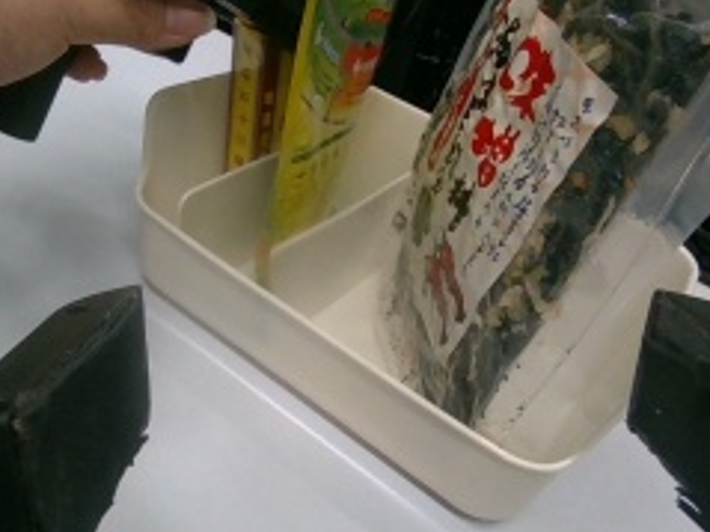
> How far would I have to move to get from the tray at [352, 372] to the spot at pixel [319, 117] in a straight line? [inches] Leave out the unit.
3.9
> Which is at a greater distance from the camera, the tray at [352, 372] or the spot at pixel [539, 396]?
tray at [352, 372]
> Check whether the distance from the camera to the spot at pixel [352, 316] is below 6.1 in.
no
> If you measured from the camera, would the spot at pixel [559, 72] or the spot at pixel [479, 63] be closer?
spot at pixel [559, 72]
> What's the depth to the spot at pixel [672, 182]? [inches] Leave out the unit.
6.6
> Depth to the spot at pixel [319, 117], please. [inches] Leave out the unit.
9.7
> Please tell me the depth of the spot at pixel [179, 277] as seen from the camera. [inches] Leave out the unit.
11.4
